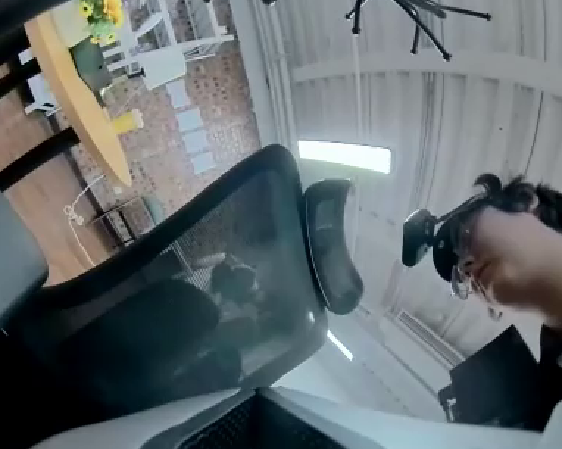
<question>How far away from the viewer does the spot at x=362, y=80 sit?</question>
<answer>approximately 1.83m</answer>
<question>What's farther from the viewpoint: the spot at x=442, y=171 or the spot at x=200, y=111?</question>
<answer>the spot at x=200, y=111</answer>
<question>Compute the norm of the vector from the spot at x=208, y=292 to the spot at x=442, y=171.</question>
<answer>approximately 1.93m</answer>
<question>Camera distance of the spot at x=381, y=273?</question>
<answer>approximately 2.43m</answer>
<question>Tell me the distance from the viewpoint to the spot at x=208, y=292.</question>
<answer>approximately 0.32m</answer>
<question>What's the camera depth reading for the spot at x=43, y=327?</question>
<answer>approximately 0.16m</answer>
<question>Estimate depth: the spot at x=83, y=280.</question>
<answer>approximately 0.19m</answer>
